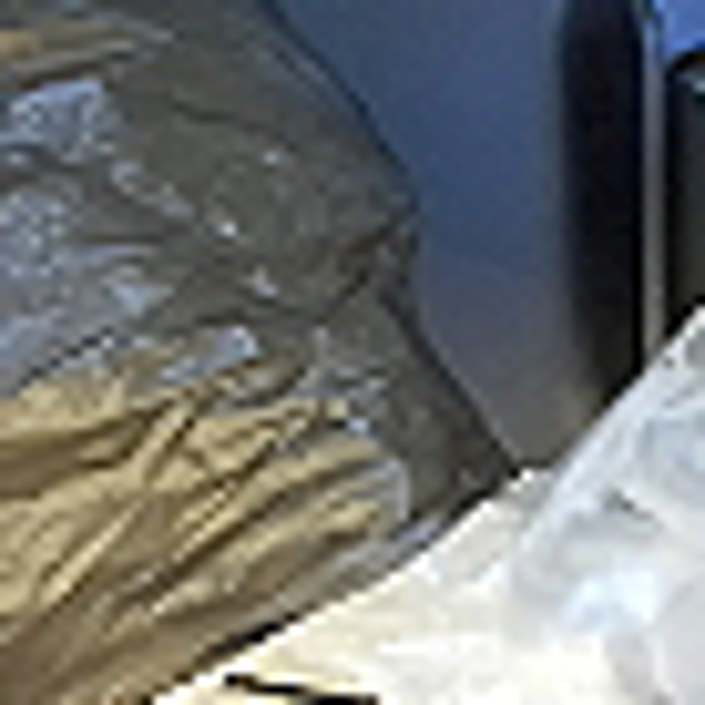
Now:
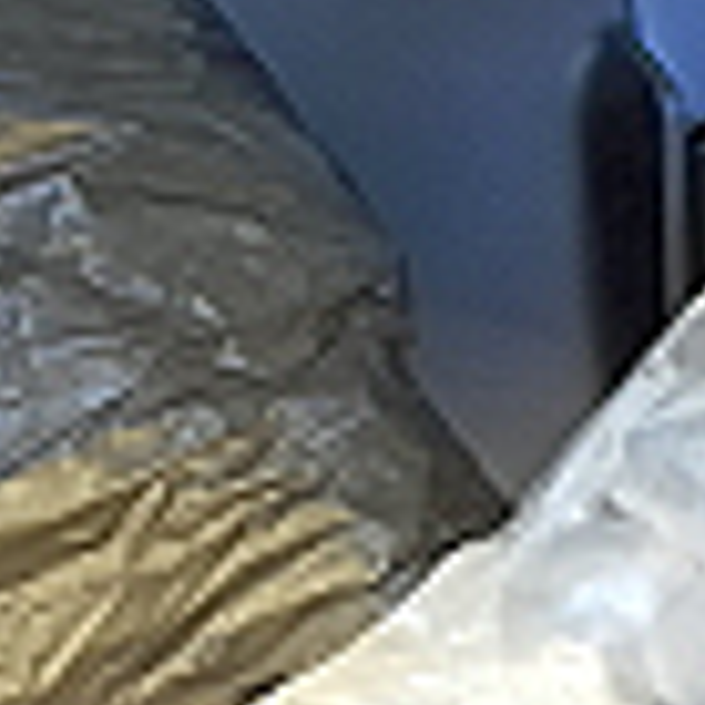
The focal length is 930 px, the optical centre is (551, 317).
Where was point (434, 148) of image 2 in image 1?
[412, 69]
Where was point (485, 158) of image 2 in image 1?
[464, 81]
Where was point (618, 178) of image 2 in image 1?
[598, 106]
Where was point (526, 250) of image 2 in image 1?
[504, 175]
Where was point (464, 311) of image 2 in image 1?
[441, 235]
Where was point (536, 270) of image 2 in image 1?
[514, 196]
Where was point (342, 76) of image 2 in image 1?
out of view
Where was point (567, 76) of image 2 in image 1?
[549, 1]
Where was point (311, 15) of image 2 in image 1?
out of view
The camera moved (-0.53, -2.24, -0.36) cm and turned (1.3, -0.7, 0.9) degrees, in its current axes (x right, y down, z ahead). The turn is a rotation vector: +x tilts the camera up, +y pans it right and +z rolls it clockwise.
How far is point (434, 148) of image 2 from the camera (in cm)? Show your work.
Same point in image 1: (412, 69)
Lens distortion: small
With the camera's turn undone = (412, 69) rotated by (-1.3, 0.7, -0.9) degrees = (421, 94)
Shift in y = 94 - 148 = -54 px
Pixels from centre = 94 - 317 = -223 px
Depth = (focal length * move down - pixels from centre * move ahead) / shift = (930 * (-2.24) - (-223) * (-0.36)) / (-54) = (-2083.2 - 80.28) / (-54) = -2163.48 / (-54) = 40.1 cm
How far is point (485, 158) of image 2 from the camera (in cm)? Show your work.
Same point in image 1: (464, 81)
Lens distortion: small
With the camera's turn undone = (464, 81) rotated by (-1.3, 0.7, -0.9) degrees = (472, 105)
Shift in y = 105 - 158 = -53 px
Pixels from centre = 105 - 317 = -212 px
Depth = (focal length * move down - pixels from centre * move ahead) / shift = (930 * (-2.24) - (-212) * (-0.36)) / (-53) = (-2083.2 - 76.32) / (-53) = -2159.52 / (-53) = 40.7 cm
